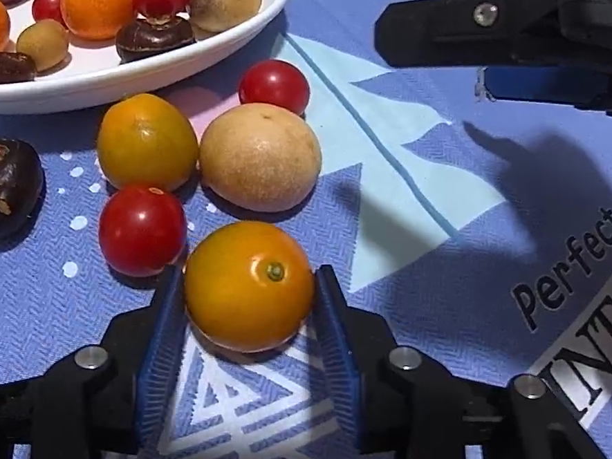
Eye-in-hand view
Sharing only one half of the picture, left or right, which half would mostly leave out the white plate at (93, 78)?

Right

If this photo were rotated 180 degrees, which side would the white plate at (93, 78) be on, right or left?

Right

